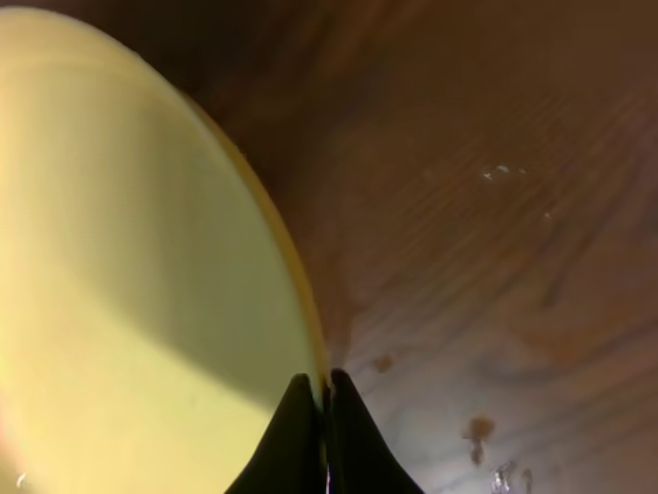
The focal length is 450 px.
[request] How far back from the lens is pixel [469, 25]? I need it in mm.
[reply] 246 mm
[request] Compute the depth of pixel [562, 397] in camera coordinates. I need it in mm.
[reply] 253 mm
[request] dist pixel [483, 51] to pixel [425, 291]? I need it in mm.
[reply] 136 mm
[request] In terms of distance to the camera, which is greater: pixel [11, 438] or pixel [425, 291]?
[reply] pixel [425, 291]
